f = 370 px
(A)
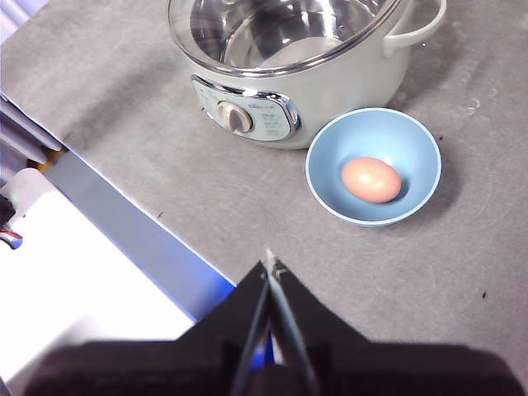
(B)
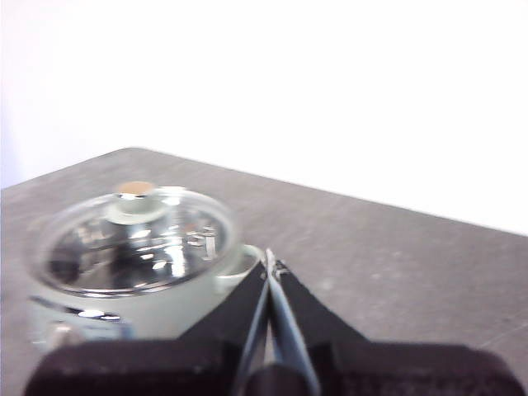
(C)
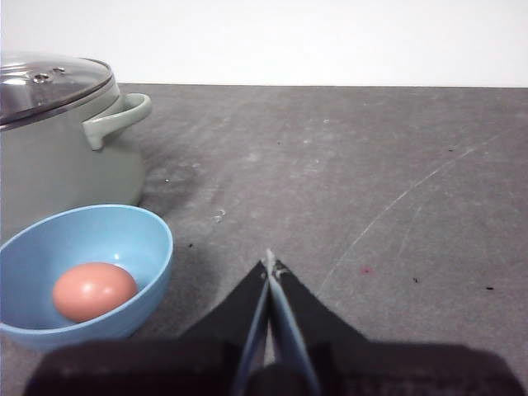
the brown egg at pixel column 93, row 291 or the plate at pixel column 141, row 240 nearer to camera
The brown egg
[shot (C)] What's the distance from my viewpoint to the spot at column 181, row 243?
35.3 centimetres
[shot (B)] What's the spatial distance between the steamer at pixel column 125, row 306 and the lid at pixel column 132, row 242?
18.8 centimetres
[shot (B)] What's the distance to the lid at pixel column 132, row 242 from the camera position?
53.1 centimetres
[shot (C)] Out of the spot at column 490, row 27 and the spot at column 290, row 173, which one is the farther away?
The spot at column 490, row 27
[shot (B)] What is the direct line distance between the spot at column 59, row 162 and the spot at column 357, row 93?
108.0 centimetres
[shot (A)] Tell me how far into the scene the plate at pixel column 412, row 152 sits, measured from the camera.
36.7 centimetres
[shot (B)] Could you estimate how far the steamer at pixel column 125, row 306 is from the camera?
35.6 centimetres
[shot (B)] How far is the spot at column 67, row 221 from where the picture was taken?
47.7 centimetres
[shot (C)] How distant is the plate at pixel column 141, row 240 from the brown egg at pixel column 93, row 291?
5.9 centimetres
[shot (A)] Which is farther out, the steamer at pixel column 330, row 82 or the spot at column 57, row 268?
The spot at column 57, row 268
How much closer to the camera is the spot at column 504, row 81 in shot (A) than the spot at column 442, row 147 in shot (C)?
7.9 centimetres
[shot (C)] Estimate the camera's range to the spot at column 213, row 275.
31.3 centimetres
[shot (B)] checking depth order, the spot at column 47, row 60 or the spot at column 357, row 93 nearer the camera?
The spot at column 357, row 93
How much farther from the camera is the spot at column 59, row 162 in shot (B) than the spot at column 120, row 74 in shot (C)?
46.4 centimetres
